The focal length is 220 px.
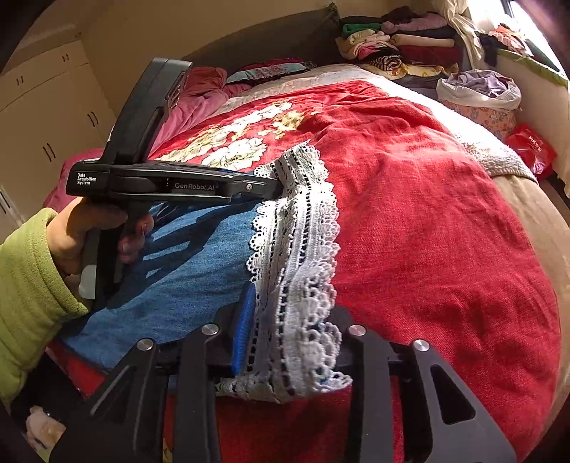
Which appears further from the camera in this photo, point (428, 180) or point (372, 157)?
point (372, 157)

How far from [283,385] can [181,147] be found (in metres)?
0.557

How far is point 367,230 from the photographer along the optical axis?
0.132m

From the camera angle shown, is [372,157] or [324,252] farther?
[372,157]

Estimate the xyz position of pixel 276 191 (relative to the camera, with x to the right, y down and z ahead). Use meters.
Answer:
(-0.005, -0.037, 0.183)

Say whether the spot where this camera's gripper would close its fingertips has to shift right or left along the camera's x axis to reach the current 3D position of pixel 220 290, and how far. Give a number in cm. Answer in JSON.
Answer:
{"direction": "left", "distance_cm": 4.2}

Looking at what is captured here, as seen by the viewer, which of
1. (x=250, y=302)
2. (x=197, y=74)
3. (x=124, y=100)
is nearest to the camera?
(x=250, y=302)

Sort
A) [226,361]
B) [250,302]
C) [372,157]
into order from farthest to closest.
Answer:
[372,157], [250,302], [226,361]

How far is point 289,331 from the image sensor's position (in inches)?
3.11

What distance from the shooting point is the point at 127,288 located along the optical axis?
16.2 cm

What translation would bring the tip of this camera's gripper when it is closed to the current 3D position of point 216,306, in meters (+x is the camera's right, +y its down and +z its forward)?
(-0.043, 0.009, 0.001)

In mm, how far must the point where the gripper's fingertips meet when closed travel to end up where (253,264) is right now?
29

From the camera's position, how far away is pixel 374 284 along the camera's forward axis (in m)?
0.111

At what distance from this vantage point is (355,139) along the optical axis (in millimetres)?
206

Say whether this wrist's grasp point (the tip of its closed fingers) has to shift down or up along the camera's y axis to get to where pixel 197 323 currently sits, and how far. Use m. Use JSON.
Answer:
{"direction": "down", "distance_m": 0.020}

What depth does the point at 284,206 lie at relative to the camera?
16.4 cm

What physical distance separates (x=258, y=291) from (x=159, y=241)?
13.1cm

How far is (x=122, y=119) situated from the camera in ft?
0.346

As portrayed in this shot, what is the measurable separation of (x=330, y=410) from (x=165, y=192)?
0.151 metres

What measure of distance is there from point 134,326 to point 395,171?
0.809 ft

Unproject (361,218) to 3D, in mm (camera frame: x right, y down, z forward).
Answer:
(53, -11, 141)

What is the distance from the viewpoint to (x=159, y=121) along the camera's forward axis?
0.129 m

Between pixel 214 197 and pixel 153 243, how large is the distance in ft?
0.353

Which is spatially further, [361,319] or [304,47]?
[304,47]

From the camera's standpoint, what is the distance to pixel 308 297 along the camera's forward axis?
0.290 ft

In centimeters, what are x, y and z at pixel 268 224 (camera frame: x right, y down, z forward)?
(-1.1, -0.7, 15.9)

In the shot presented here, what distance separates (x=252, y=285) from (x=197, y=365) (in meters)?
0.058
